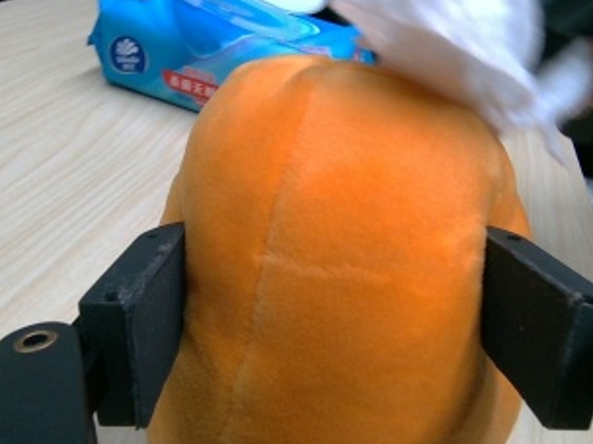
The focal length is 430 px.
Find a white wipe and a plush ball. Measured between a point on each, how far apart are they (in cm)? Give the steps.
White wipe: at (449, 37), depth: about 8.1 cm
Plush ball: at (334, 271), depth: about 7.1 cm
Gap across the image: about 4.9 cm
Depth gap = 8.1 - 7.1 = 1.0 cm
Total distance = sqrt(gap across the image^2 + depth gap^2) = sqrt(4.9^2 + 1.0^2) = 5.0 cm
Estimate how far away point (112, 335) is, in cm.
6.3
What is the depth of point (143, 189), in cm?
25.6
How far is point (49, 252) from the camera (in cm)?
21.2
